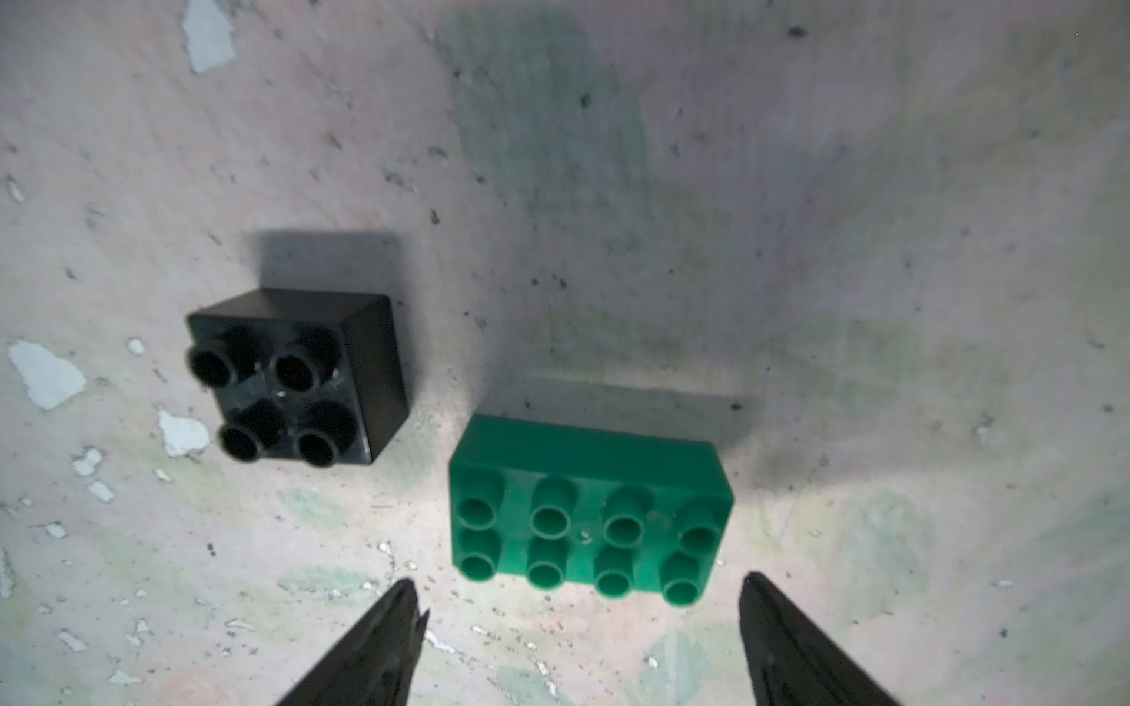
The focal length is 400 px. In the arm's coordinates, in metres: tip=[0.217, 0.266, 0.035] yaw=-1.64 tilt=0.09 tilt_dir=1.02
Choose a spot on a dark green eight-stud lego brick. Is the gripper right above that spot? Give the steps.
Dark green eight-stud lego brick: at (588, 513)
Where the gripper would land: (574, 576)
Error right in the picture ≈ 0.003 m
Error up in the picture ≈ 0.018 m
Picture right, in the arm's axes = (cos(yaw), sin(yaw)) = (cos(-1.64), sin(-1.64)) = (-0.069, -0.998)
Picture up, in the arm's axes = (-sin(yaw), cos(yaw)) = (0.998, -0.069)
Move = error right × picture right + error up × picture up = 0.003 × (-0.069, -0.998) + 0.018 × (0.998, -0.069) = (0.018, -0.004) m
Target = tip + move = (0.217, 0.266) + (0.018, -0.004) = (0.235, 0.262) m
Distance to move = √(0.018² + (-0.004)²) = 0.018 m
Lined up (within 0.02 m)? 0.018 < 0.02, so yes
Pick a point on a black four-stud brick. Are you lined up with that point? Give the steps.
Black four-stud brick: at (293, 376)
Where the gripper would land: (574, 576)
Error right in the picture ≈ -0.058 m
Error up in the picture ≈ 0.050 m
Picture right, in the arm's axes = (cos(yaw), sin(yaw)) = (cos(-1.64), sin(-1.64)) = (-0.069, -0.998)
Picture up, in the arm's axes = (-sin(yaw), cos(yaw)) = (0.998, -0.069)
Move = error right × picture right + error up × picture up = -0.058 × (-0.069, -0.998) + 0.050 × (0.998, -0.069) = (0.054, 0.054) m
Target = tip + move = (0.217, 0.266) + (0.054, 0.054) = (0.271, 0.320) m
Distance to move = √(0.054² + 0.054²) = 0.076 m
Lined up (within 0.02 m)? 0.076 ≥ 0.02, so no
